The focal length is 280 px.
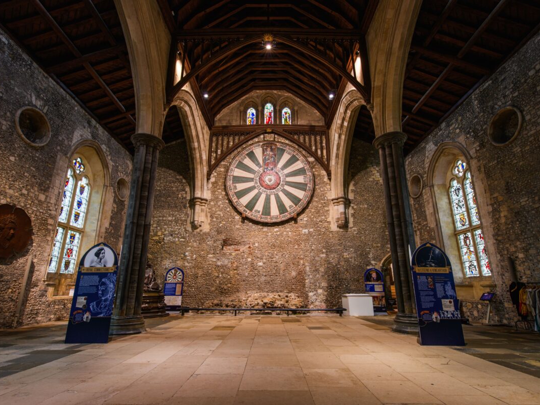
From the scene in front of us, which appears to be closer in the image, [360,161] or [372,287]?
[372,287]

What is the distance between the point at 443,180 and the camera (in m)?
8.71

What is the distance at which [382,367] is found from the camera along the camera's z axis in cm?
275

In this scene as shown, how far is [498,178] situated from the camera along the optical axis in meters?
6.48

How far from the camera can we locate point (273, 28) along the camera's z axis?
7177 mm

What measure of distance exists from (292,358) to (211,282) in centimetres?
697

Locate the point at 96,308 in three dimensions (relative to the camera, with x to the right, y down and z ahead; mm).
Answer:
(-2519, 1536, 4062)

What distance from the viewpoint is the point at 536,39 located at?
5642 millimetres

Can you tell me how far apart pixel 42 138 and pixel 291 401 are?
7675mm

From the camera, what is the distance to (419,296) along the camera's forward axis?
12.9ft

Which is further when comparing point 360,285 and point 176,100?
point 360,285

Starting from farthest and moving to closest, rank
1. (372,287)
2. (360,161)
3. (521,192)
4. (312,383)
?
(360,161), (372,287), (521,192), (312,383)

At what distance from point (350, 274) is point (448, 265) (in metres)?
5.89

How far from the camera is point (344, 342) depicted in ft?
13.2

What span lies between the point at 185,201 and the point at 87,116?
4.04 m

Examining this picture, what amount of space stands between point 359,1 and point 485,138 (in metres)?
4.48

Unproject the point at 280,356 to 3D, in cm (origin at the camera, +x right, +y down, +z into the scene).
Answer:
(11, 173, 320)

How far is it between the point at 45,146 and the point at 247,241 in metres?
6.30

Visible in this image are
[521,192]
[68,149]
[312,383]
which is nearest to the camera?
[312,383]

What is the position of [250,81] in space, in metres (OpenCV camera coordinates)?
(-0.78, -4.83, 11.30)

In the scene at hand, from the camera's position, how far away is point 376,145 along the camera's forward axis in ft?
20.2

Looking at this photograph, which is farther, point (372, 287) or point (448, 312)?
point (372, 287)

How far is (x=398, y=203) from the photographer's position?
18.2 ft
